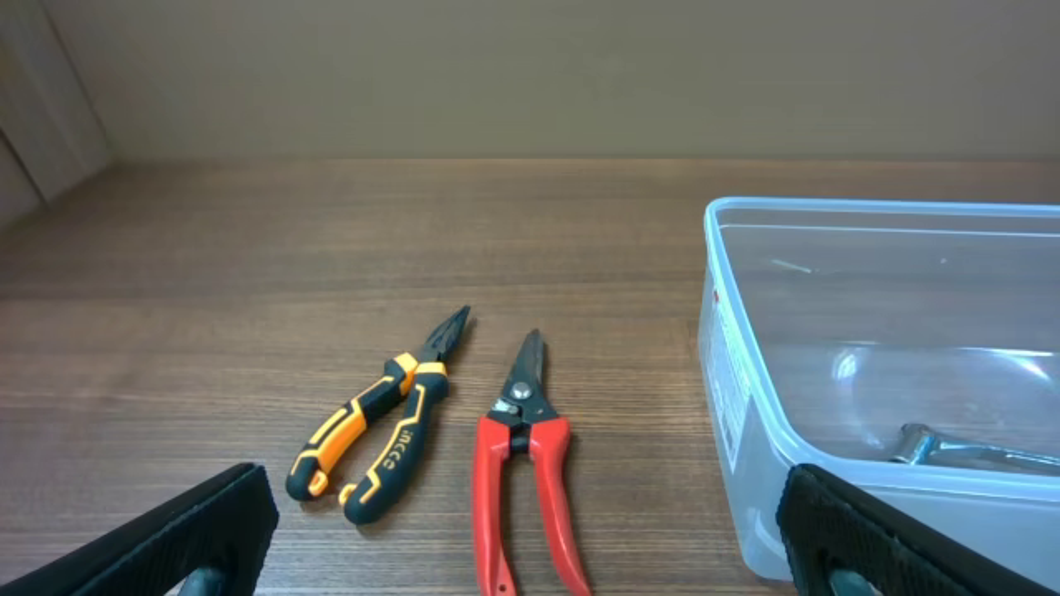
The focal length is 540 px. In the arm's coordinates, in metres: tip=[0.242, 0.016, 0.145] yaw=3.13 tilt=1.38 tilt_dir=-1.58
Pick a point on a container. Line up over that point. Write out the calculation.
Container: pixel (881, 313)
Spot straight below the gripper: below the image
Gap right in the image ~ 0.215 m
Gap up in the image ~ 0.204 m
Image right, in the arm's axes = (cos(yaw), sin(yaw)) = (cos(3.13), sin(3.13)) = (-1.000, 0.012)
Image up, in the arm's axes = (-sin(yaw), cos(yaw)) = (-0.012, -1.000)
Move = gap right * image right + gap up * image up = 0.215 * (-1.000, 0.012) + 0.204 * (-0.012, -1.000) = (-0.217, -0.201) m
Target = tip + move = (0.242, 0.016) + (-0.217, -0.201) = (0.025, -0.185) m
Length of the move = sqrt((-0.217)**2 + (-0.201)**2) = 0.296 m
Lined up already (within 0.02 m)? 0.296 >= 0.02, so no
